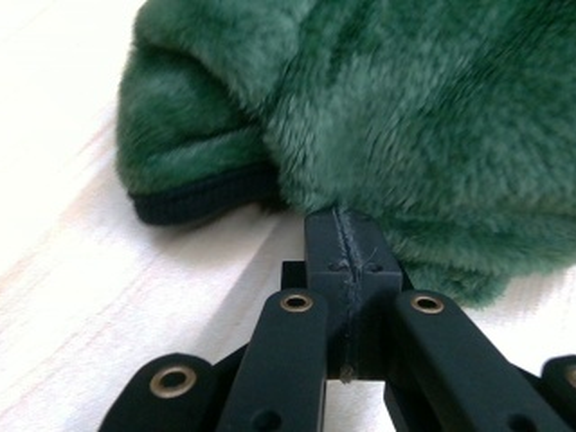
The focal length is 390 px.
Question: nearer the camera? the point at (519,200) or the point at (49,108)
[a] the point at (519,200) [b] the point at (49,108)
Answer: a

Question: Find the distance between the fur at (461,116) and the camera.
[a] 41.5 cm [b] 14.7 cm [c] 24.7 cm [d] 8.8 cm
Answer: d

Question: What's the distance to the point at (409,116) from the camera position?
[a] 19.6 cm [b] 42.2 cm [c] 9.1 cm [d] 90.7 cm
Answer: c

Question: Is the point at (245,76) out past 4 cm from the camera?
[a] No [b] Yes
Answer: b

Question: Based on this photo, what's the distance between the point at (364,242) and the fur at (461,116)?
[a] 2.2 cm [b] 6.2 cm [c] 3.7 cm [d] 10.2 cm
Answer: c

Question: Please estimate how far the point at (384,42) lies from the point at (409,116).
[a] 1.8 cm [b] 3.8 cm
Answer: a

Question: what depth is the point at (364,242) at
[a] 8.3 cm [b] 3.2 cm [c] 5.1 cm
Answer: a

